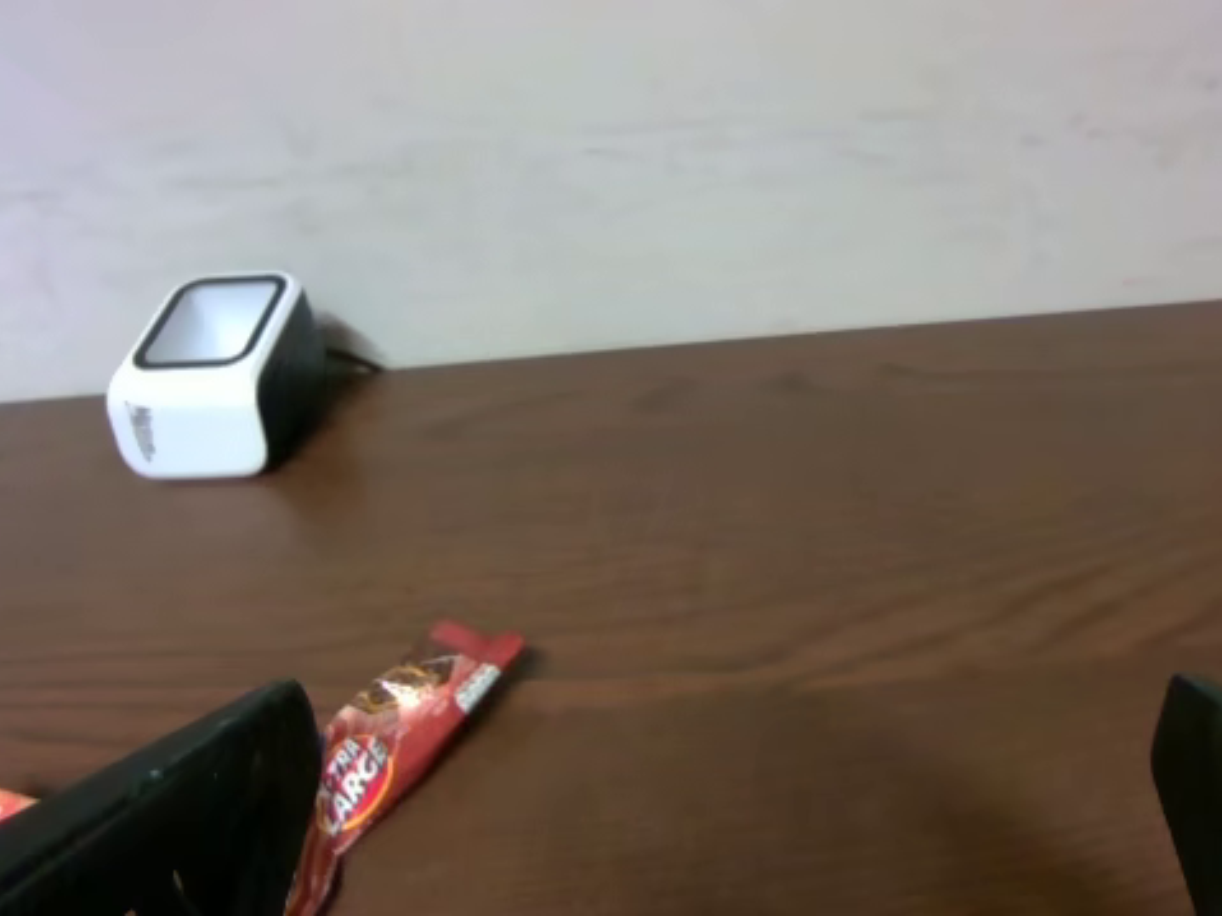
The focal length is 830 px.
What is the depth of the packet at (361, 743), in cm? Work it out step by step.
Real size ≈ 3.5 cm
Opposite edges: (331, 720), (412, 782)
Size in the image = √((412 − 331)² + (782 − 720)²) = 102 px
Distance = focal length × real size / size in the image = 830 × 3.5 / 102 = 28.5 cm
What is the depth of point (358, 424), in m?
0.53
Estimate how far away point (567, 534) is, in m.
0.41
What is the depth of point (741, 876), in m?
0.26
